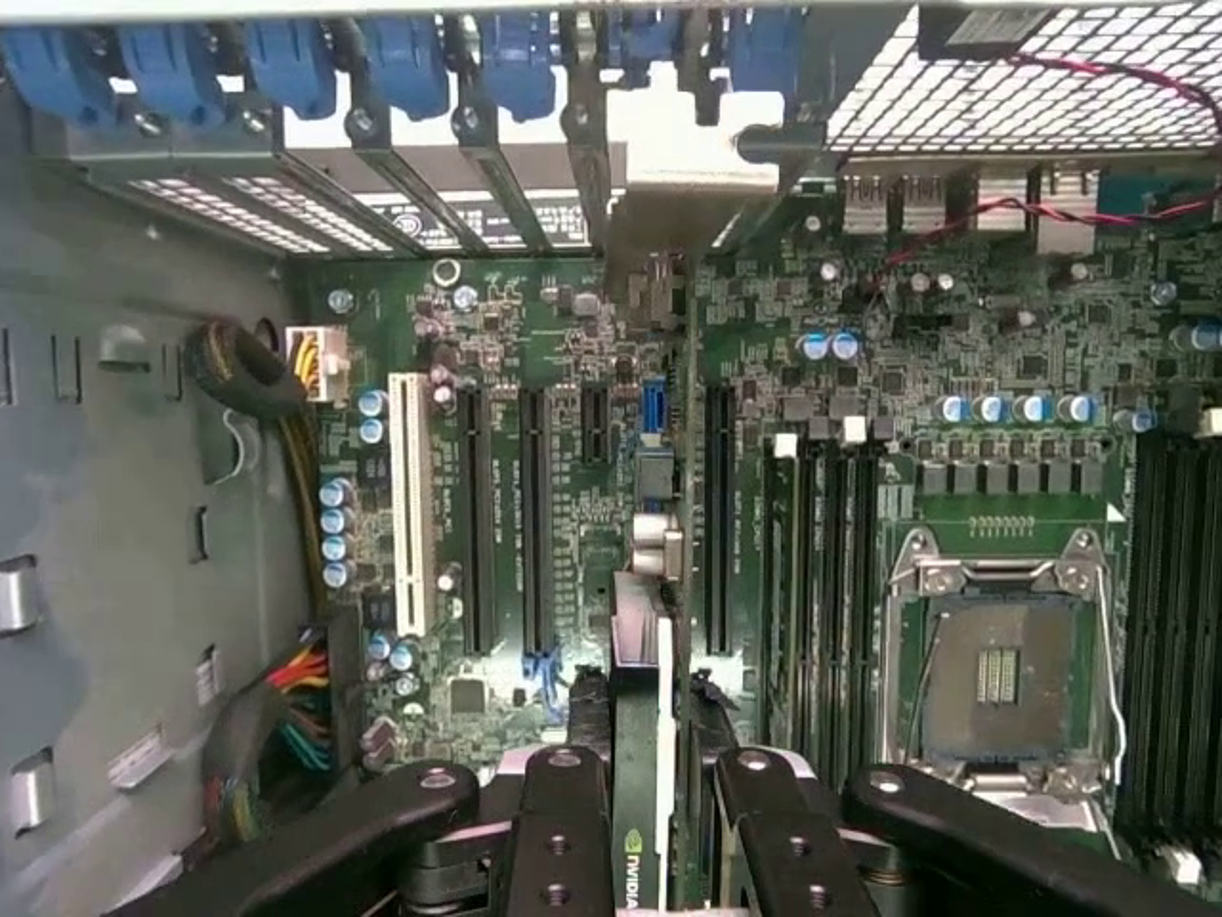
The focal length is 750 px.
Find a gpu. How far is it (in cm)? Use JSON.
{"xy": [640, 660], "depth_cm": 13.3}
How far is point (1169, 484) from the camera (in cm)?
24.6
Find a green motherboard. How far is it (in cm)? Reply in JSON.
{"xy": [575, 383], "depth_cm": 25.1}
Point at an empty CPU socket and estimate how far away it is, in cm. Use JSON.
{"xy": [1003, 660], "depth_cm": 25.4}
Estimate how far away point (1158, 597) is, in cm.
25.2
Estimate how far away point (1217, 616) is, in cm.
25.1
